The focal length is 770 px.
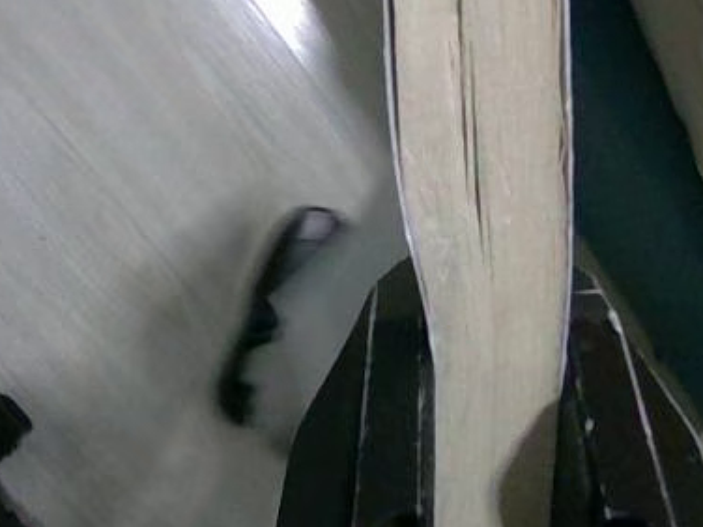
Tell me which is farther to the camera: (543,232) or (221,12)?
(221,12)

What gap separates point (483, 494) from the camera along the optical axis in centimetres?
7.7

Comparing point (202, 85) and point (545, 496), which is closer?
point (545, 496)

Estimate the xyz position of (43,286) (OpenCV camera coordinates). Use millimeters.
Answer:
(-240, 17, 625)

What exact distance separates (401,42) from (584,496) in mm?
47

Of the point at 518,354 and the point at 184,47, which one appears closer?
the point at 518,354

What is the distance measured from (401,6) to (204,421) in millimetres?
623

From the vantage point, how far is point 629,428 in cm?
7.1

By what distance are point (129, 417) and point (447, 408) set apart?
2.019ft

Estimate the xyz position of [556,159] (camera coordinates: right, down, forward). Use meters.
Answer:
(0.021, -0.010, 0.075)

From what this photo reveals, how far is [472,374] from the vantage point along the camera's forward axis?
2.98 inches

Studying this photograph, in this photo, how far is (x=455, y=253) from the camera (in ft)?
0.247

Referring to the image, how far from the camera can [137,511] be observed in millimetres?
665

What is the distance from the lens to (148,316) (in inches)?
25.35

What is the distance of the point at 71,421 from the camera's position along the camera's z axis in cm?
64.2

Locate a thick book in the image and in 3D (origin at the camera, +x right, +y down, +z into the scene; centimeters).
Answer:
(479,40), at (1.3, -2.3, 7.5)

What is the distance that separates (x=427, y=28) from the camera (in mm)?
76
